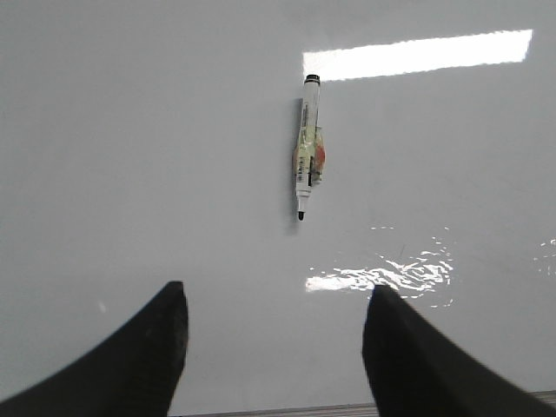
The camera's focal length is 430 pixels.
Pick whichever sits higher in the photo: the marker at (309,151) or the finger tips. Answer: the marker at (309,151)
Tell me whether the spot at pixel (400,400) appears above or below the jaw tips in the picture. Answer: below
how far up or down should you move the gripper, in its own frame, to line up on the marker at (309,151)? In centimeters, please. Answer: 3.1 down
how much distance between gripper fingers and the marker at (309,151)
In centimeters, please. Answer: 28.2
